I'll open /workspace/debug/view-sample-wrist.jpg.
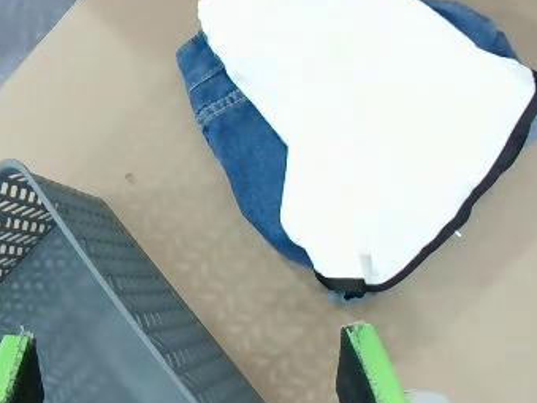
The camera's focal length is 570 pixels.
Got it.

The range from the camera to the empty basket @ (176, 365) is 381 mm.
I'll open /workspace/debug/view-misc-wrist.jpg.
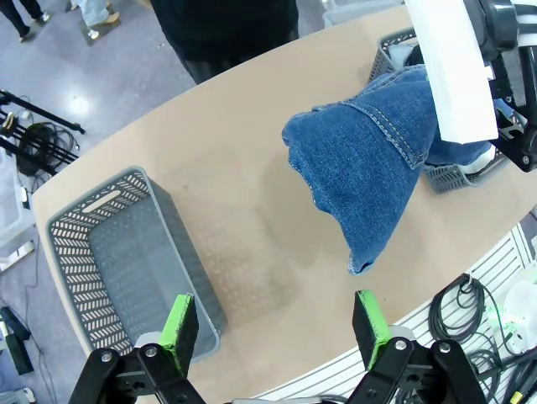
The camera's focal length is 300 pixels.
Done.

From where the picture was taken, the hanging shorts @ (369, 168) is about 203 mm away.
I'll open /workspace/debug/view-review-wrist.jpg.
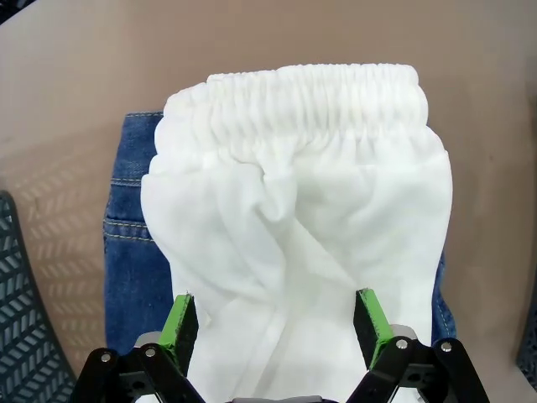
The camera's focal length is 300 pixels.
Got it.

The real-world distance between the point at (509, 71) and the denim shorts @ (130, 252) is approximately 303 mm.
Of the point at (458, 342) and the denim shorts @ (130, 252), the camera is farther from the denim shorts @ (130, 252).
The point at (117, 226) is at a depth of 170 mm.
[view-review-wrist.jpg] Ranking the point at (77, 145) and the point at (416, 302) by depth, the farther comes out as the point at (77, 145).
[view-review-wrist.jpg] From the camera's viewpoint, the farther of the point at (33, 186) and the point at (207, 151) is the point at (33, 186).
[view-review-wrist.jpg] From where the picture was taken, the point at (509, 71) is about 165 mm away.
